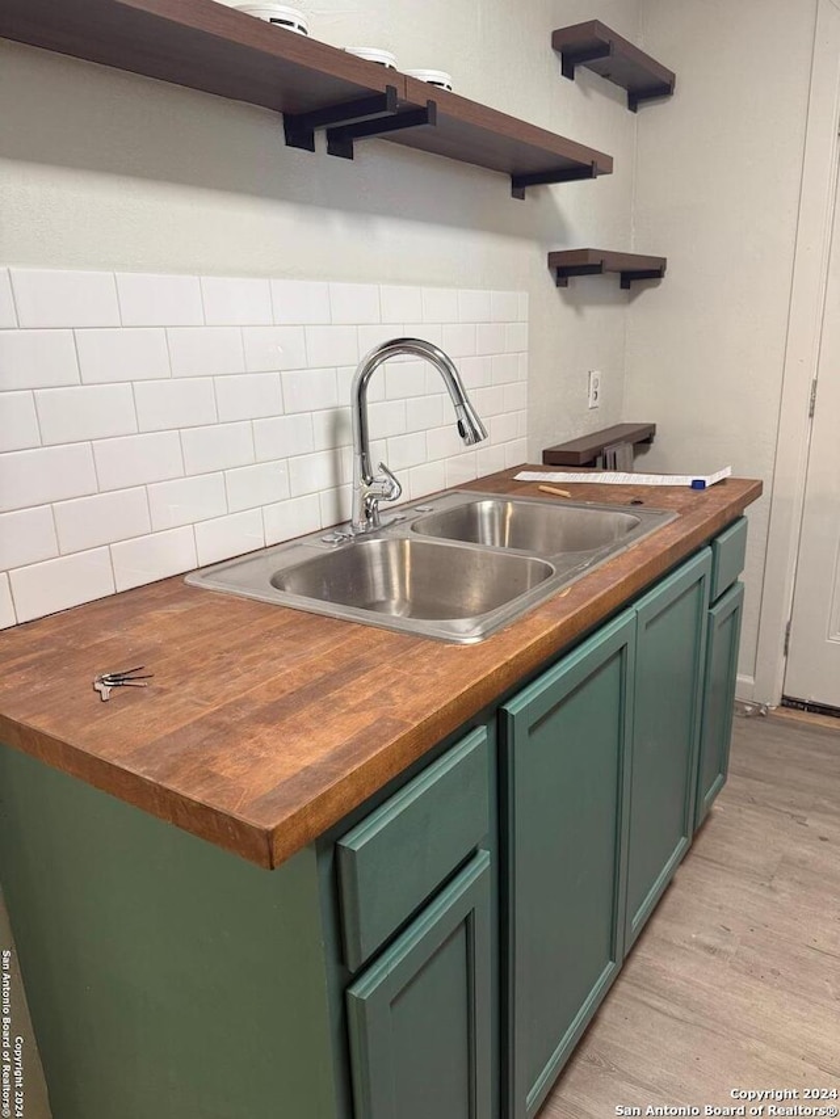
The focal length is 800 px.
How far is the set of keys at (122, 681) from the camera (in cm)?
94.6
